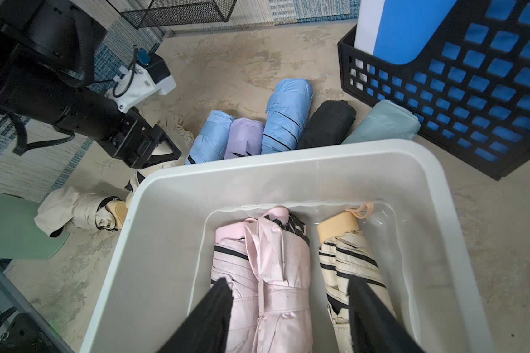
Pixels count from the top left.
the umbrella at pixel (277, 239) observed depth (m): 0.24
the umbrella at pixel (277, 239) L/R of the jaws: left
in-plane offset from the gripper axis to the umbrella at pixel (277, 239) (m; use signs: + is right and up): -0.02, -0.08
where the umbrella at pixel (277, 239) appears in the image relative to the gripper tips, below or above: above
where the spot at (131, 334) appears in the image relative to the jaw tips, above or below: below
